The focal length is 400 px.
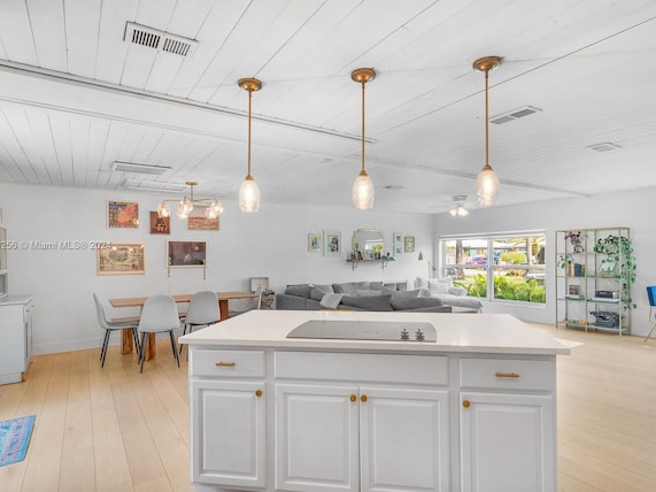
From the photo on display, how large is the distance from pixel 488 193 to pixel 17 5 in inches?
90.5

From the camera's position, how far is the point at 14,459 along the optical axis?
2662mm

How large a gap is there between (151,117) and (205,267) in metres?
4.12

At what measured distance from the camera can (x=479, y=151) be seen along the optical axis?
12.6 ft

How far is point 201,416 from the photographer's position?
2.13 meters

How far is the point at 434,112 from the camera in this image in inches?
111

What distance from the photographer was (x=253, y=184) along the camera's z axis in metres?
2.48

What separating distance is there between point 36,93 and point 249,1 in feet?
5.34

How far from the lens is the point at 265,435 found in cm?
209

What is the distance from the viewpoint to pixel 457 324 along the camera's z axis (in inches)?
97.3

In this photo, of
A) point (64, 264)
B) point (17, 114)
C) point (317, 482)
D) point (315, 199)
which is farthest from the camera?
point (315, 199)

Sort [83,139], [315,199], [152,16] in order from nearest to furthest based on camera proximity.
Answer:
[152,16]
[83,139]
[315,199]

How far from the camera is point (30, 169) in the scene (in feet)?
14.8

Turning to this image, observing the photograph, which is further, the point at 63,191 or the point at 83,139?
the point at 63,191

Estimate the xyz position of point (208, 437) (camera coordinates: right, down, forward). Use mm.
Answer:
(-630, 1010, 2126)

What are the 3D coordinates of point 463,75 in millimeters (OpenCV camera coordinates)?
(767, -964, 2258)

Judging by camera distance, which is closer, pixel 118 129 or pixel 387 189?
pixel 118 129

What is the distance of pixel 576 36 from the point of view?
1.85 m

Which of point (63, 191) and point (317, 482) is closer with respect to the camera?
point (317, 482)

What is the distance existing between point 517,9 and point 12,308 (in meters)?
5.15

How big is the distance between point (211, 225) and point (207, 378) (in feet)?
16.2

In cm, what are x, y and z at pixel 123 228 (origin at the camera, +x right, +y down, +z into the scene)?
(-307, -27, 606)

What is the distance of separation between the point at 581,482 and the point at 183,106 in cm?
334
